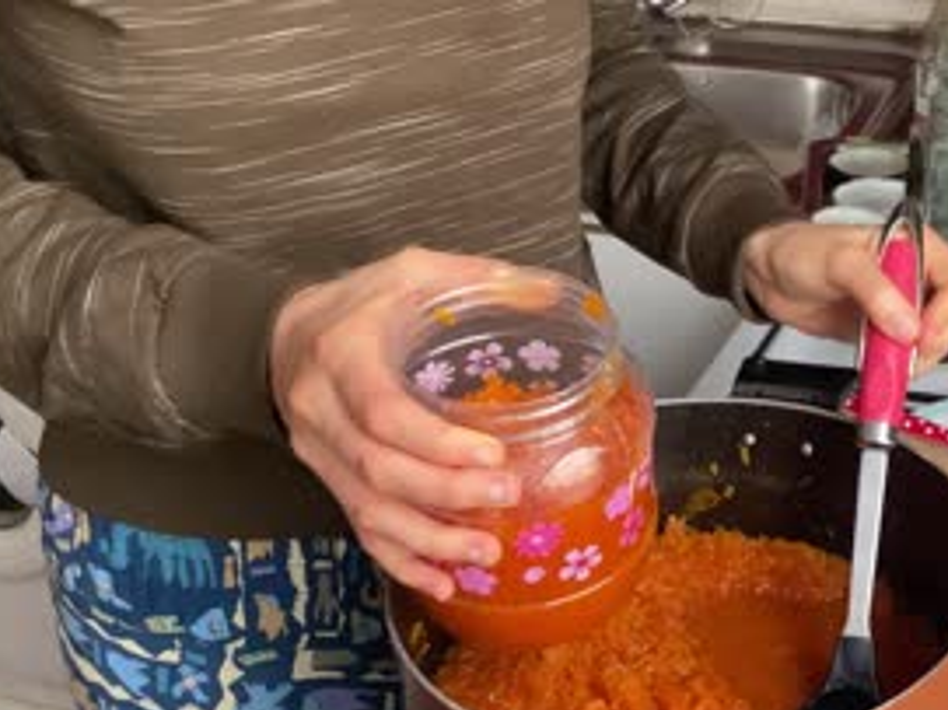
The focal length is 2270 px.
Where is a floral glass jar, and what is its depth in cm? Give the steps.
Location: (550, 445)
Edges: (515, 271), (568, 638)
Apparent span = sqrt((568 - 515)^2 + (638 - 271)^2) = 371 px
Physical span: about 15.4 cm
Distance = focal length * physical span / apparent span = 2270 * 15.4 / 371 = 94.2 cm
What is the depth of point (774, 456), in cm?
111.7
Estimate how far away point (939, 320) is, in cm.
105.8
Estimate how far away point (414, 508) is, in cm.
90.6
